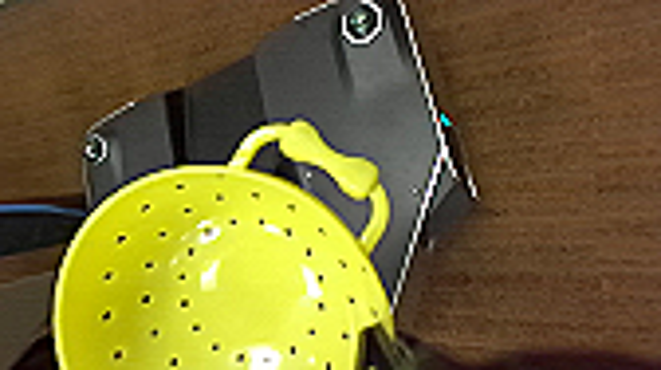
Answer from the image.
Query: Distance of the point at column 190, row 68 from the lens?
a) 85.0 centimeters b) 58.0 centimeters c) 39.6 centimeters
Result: a
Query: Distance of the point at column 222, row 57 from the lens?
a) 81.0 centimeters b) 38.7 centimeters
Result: a
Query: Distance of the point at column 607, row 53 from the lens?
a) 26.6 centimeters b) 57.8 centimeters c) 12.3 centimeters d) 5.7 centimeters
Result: b
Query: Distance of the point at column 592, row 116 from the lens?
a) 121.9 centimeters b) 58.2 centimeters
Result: b
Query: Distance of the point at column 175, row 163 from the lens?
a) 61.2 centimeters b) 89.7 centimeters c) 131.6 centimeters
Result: a
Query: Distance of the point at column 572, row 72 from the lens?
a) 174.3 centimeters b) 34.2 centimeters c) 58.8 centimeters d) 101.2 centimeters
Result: c
